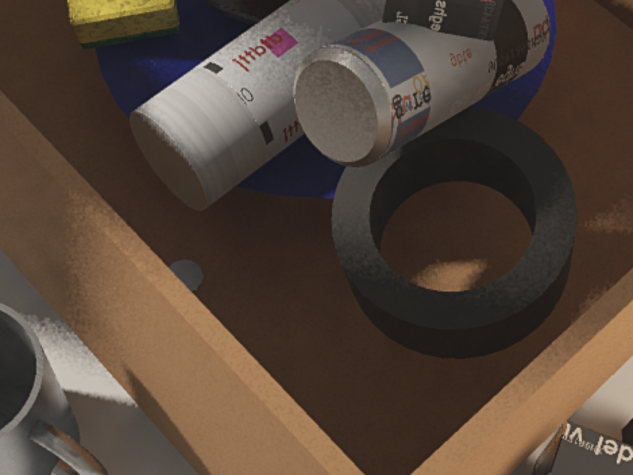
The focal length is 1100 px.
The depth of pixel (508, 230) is six hundred forty-one millimetres.
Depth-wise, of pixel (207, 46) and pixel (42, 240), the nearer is pixel (42, 240).
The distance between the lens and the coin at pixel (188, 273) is six hundred seventeen millimetres.
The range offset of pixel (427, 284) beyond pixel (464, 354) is ninety-nine millimetres.
